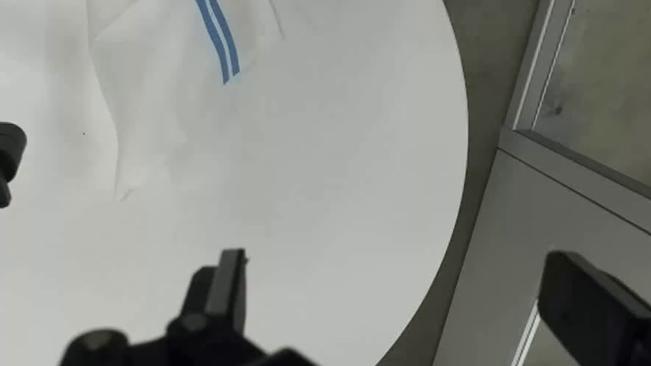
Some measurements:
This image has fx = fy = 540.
Input: does the camera sit more than 0.7 meters from pixel (x=534, y=165)
Answer yes or no.
Output: Yes
Input: Which of pixel (x=176, y=352) and pixel (x=588, y=225) is at the front, depth-wise? Use a full sentence.
Output: Between pixel (x=588, y=225) and pixel (x=176, y=352), the nearer to the camera turns out to be pixel (x=176, y=352).
Input: Estimate how far from the lens pixel (x=67, y=64) is. Use a full sentence.
Output: The picture puts pixel (x=67, y=64) at a depth of 0.513 meters.
Input: how far away is pixel (x=342, y=296) from the camera in this shot
Use a full sentence.
Output: The estimated depth of pixel (x=342, y=296) from the camera is 0.734 meters.
Input: between pixel (x=386, y=239) and pixel (x=53, y=7) which is further from camera
Use a full sentence.
Output: As for pixel (x=386, y=239) and pixel (x=53, y=7), the farther away is pixel (x=386, y=239).
